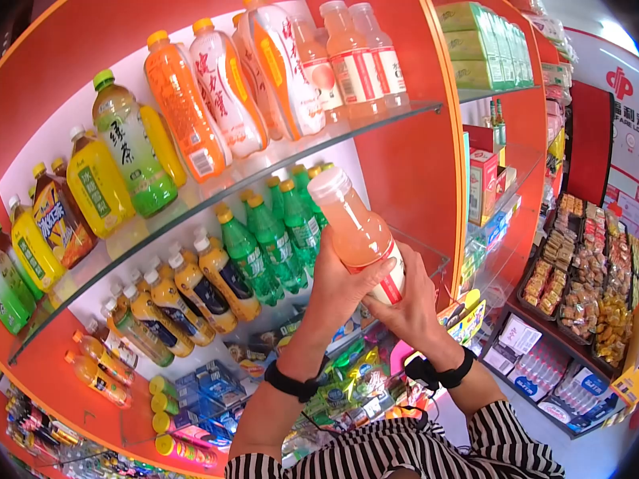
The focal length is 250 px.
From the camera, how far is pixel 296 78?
251 mm

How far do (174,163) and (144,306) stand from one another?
30.2cm

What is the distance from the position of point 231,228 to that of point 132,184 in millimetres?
230

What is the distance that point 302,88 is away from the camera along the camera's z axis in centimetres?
25.8

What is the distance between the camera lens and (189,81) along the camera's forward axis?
225 millimetres

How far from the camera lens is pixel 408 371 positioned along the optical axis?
31.8cm

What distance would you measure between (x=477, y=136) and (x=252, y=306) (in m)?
0.70

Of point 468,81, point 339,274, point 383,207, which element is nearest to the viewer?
point 339,274

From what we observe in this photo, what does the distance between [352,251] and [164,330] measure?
0.45 m

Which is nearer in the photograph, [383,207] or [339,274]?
[339,274]

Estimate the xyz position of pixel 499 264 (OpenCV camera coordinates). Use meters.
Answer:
(1.060, 0.140, 1.151)

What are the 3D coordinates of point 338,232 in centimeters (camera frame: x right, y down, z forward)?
(1.9, -0.7, 25.2)

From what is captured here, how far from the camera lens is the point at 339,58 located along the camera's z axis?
0.28 metres

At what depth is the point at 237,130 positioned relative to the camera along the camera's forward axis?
11.32 inches

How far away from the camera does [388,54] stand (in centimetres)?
29.8

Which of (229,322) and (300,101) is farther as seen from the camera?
(229,322)

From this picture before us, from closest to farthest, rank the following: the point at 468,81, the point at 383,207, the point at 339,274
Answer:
the point at 339,274 → the point at 468,81 → the point at 383,207

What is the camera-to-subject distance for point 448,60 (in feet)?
0.89

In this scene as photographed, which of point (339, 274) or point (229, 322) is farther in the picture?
point (229, 322)

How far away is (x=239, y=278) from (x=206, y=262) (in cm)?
8.6

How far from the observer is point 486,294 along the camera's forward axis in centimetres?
130.2

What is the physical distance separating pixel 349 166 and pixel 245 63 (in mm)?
383

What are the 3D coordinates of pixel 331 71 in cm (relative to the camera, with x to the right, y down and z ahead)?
(2.0, -25.5, 30.8)
